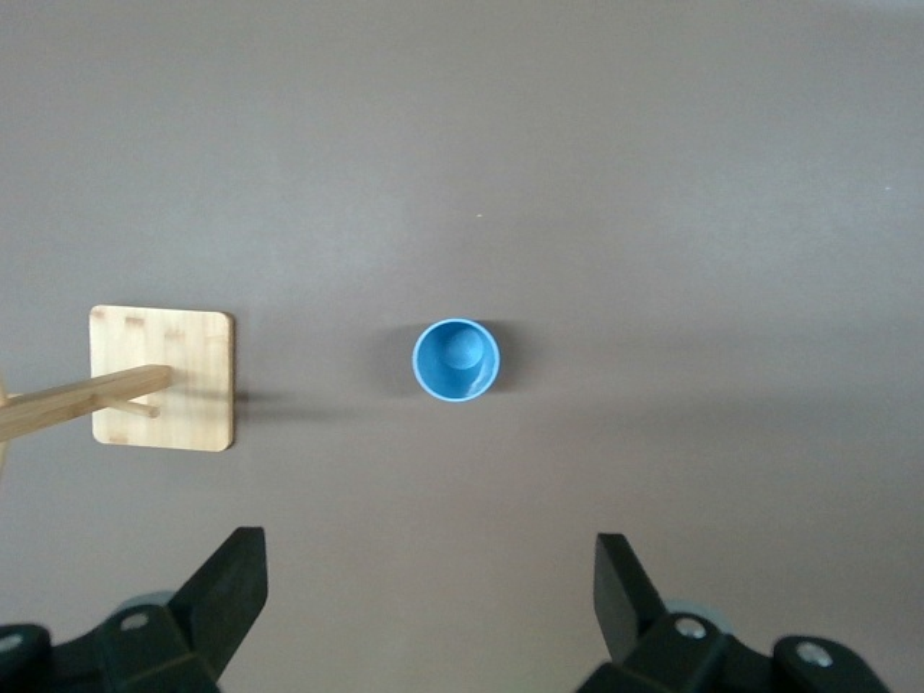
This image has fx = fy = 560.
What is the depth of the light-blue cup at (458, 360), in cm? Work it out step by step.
True size ≈ 8.7 cm
Edge pixels: (413, 360), (500, 360)
Apparent size = 500 - 413 = 87 px
Depth = focal length · true size / apparent size = 560 · 8.7 / 87 = 56.0 cm
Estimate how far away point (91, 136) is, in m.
0.606
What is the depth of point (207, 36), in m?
0.590
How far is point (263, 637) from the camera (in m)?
0.669
